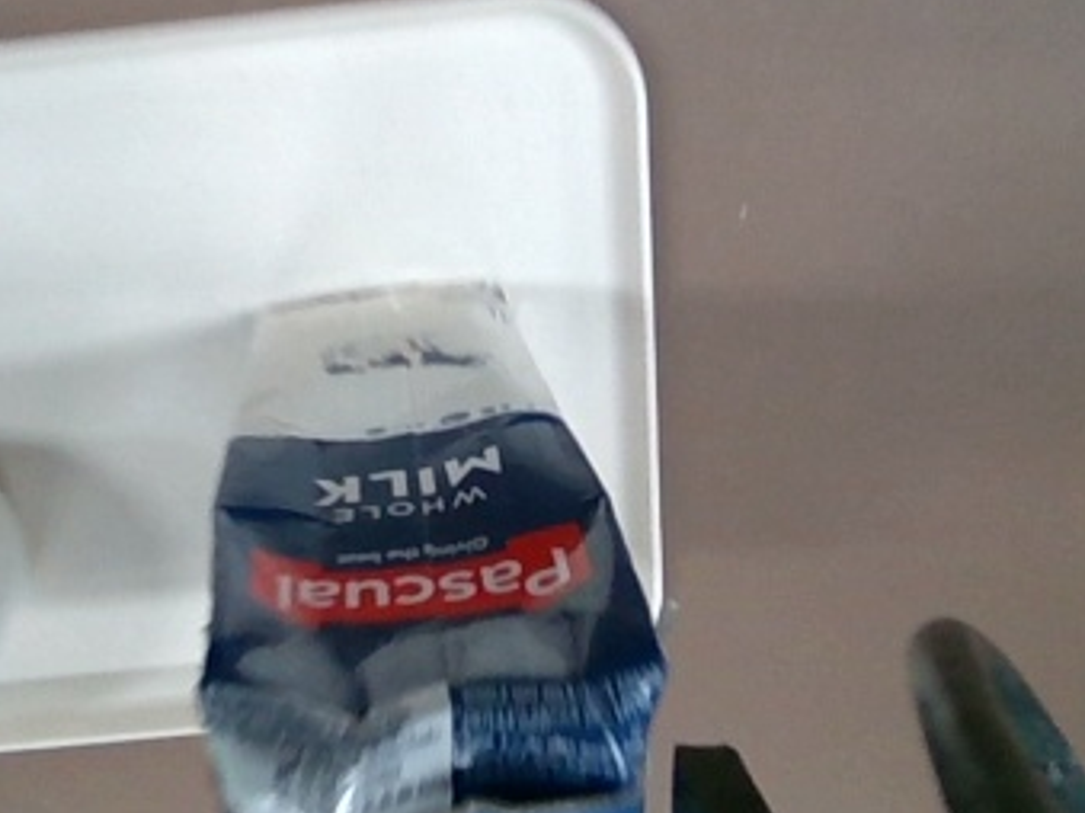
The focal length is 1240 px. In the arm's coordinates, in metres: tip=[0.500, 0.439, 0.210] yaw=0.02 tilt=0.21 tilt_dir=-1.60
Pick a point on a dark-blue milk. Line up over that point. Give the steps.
Dark-blue milk: at (433, 635)
Where the gripper would land: (311, 718)
Offset right in the image ≈ 0.017 m
Offset up in the image ≈ 0.005 m
Image right, in the arm's axes = (cos(yaw), sin(yaw)) = (cos(0.02), sin(0.02)) = (1.000, 0.020)
Image up, in the arm's axes = (-sin(yaw), cos(yaw)) = (-0.020, 1.000)
Move = offset right × image right + offset up × image up = 0.017 × (1.000, 0.020) + 0.005 × (-0.020, 1.000) = (0.017, 0.005) m
Goal = tip + move = (0.500, 0.439) + (0.017, 0.005) = (0.517, 0.444) m
Distance to move = √(0.017² + 0.005²) = 0.018 m
Already lined up (within 0.02 m)? 0.018 < 0.02, so yes
